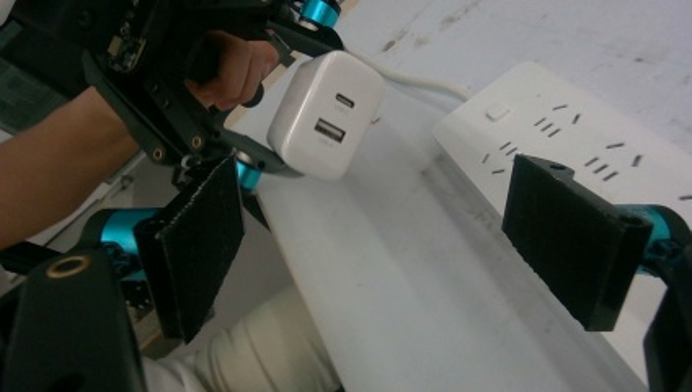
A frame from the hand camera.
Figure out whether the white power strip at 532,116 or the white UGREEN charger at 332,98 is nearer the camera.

The white UGREEN charger

